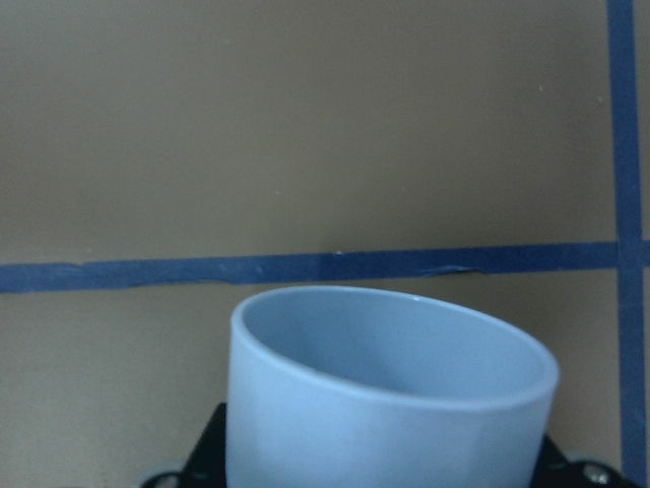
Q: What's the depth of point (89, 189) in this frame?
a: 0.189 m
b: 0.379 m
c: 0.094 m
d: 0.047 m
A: a
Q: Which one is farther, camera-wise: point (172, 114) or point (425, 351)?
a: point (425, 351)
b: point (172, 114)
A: b
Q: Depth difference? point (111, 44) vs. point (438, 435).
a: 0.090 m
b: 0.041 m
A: a
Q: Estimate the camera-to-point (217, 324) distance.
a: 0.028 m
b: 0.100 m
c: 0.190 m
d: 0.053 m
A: c
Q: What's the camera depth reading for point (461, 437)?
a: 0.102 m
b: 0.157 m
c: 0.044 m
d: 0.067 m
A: a
